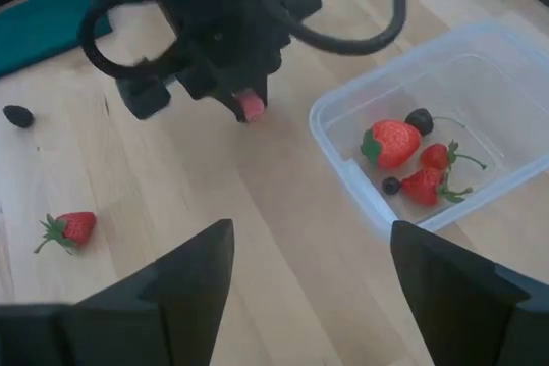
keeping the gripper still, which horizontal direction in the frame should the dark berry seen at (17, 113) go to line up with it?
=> right
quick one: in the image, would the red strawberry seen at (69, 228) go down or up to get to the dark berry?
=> up
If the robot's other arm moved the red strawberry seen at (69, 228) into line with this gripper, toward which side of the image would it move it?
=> right
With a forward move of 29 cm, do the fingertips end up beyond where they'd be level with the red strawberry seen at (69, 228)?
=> Yes.
